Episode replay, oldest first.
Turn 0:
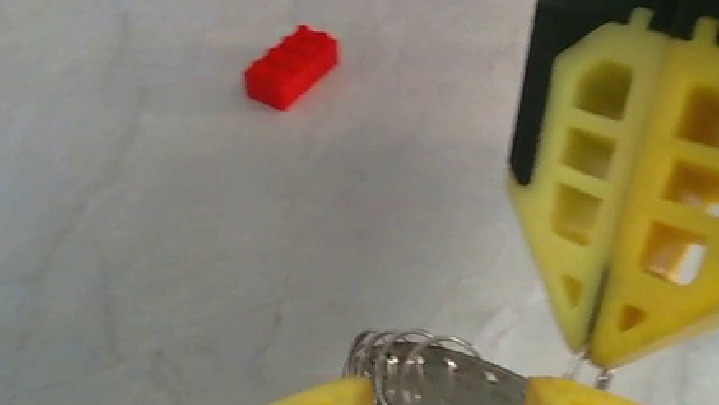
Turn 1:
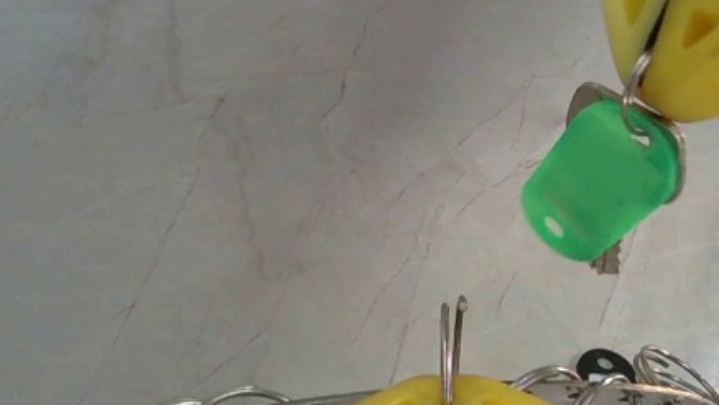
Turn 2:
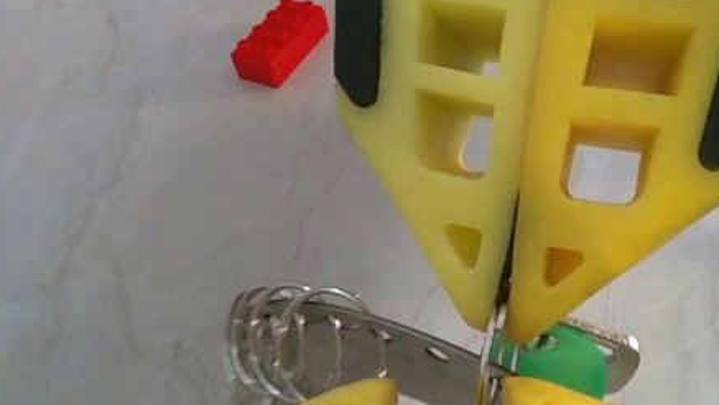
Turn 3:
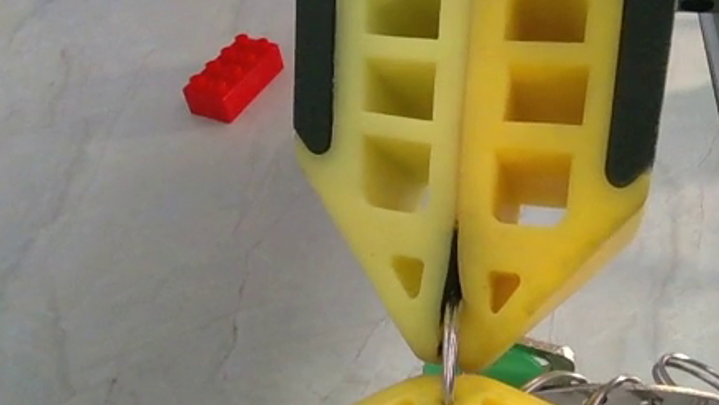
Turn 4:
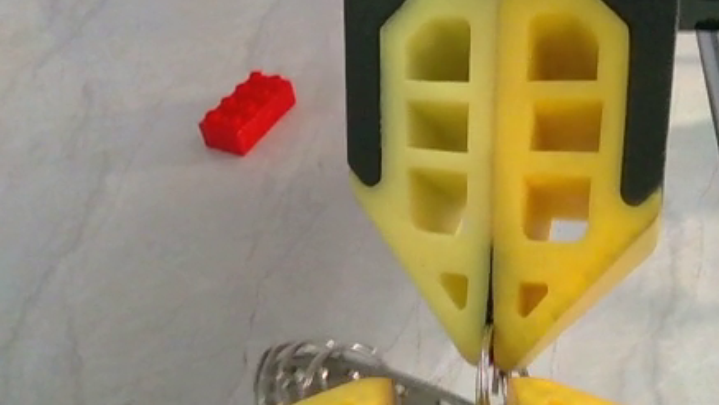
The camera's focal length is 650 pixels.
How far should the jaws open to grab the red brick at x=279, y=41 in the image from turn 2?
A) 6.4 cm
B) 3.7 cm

B

